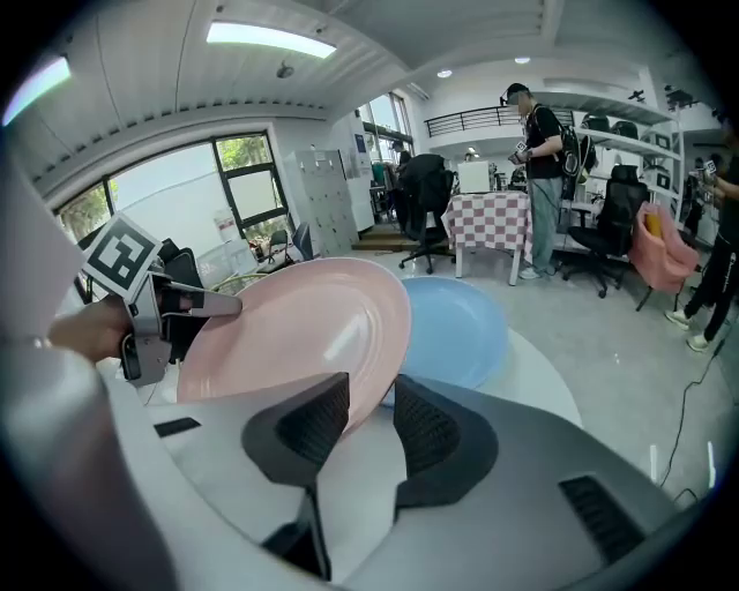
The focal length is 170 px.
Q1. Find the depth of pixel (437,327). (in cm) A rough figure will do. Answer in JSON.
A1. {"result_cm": 26}

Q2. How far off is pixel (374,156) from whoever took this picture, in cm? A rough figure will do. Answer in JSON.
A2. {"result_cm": 402}

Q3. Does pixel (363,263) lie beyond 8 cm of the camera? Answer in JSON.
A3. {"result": true}

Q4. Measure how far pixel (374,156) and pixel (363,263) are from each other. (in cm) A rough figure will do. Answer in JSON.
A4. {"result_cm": 527}

